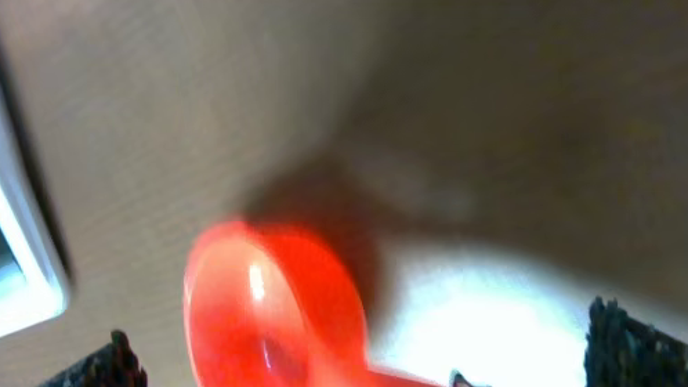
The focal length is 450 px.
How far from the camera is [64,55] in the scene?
198mm

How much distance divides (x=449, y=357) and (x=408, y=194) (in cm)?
5.2

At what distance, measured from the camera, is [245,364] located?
14.6 centimetres

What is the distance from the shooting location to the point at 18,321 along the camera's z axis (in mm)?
206

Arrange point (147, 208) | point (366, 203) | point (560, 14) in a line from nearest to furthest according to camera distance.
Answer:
point (560, 14) < point (366, 203) < point (147, 208)

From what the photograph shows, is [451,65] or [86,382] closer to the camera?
[86,382]

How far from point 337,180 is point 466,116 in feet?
0.148

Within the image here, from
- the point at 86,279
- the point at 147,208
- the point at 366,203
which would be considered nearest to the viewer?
the point at 366,203

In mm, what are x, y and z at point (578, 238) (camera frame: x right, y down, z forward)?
(63, 12, 119)

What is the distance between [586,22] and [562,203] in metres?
0.047

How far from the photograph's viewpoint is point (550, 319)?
12.3 centimetres

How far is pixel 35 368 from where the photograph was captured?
22.8 centimetres

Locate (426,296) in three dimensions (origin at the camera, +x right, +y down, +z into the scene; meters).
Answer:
(0.025, 0.032, 0.138)

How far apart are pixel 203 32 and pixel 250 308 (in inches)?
3.96

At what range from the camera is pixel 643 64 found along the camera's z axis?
0.360 feet

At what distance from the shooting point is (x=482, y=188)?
0.420 feet

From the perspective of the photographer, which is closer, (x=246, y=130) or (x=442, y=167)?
(x=442, y=167)

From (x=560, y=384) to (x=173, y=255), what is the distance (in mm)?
144

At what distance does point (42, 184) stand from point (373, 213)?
0.550ft

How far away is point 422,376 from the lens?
14.0 centimetres

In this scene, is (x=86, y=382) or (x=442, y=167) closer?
(x=86, y=382)

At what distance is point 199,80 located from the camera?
16.7cm

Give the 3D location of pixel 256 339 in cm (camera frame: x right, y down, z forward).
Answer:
(-2.9, 4.9, 14.8)
